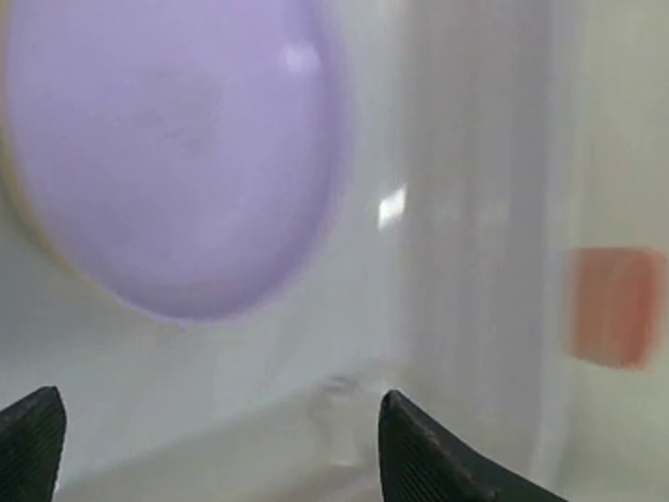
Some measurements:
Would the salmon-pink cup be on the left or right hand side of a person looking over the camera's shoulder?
right

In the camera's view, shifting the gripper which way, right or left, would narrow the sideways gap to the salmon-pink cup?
right

